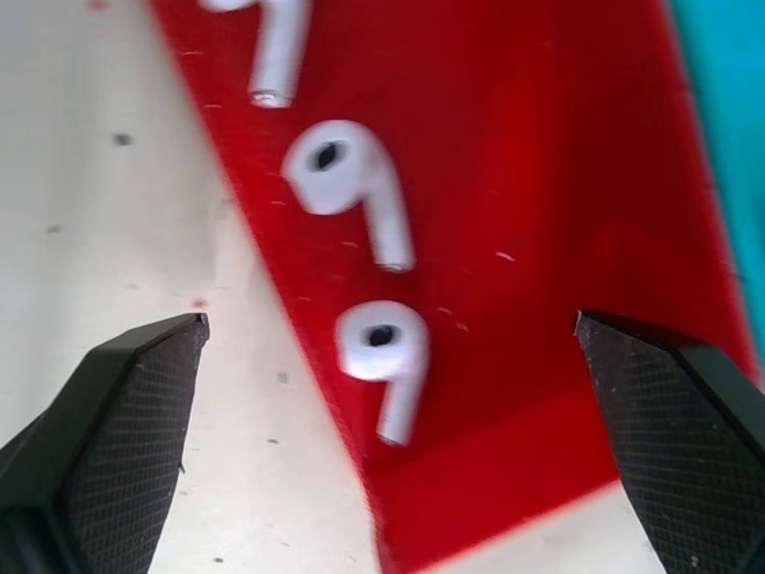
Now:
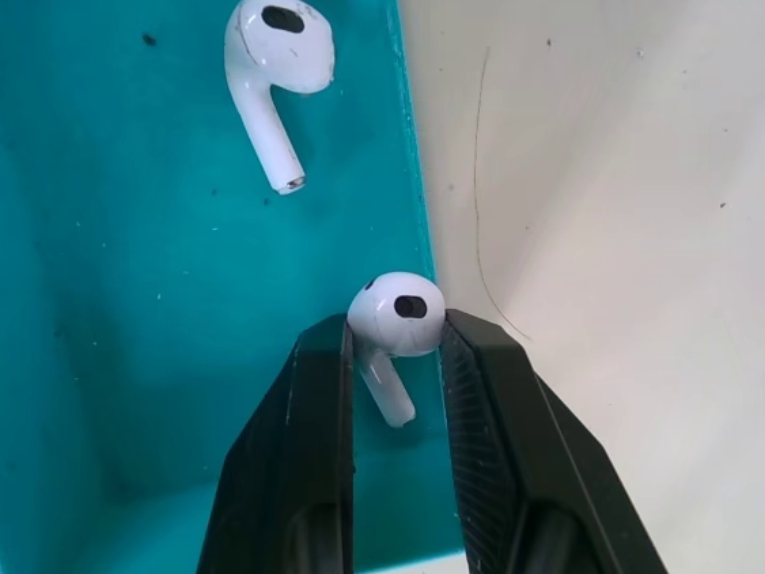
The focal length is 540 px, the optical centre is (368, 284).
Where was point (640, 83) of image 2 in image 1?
out of view
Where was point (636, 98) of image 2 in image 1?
out of view
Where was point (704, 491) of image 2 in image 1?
out of view
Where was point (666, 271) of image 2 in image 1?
out of view
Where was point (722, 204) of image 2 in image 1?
out of view
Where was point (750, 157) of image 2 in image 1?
out of view
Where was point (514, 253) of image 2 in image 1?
out of view
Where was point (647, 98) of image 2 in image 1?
out of view
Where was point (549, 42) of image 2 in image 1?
out of view
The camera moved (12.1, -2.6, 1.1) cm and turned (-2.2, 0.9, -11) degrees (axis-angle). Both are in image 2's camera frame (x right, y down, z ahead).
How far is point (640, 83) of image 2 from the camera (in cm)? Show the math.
Match in image 1: out of view, so can't triangulate
Estimated depth ≈ 11.8 cm
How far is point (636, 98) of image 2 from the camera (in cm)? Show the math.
Match in image 1: out of view, so can't triangulate
Estimated depth ≈ 11.9 cm
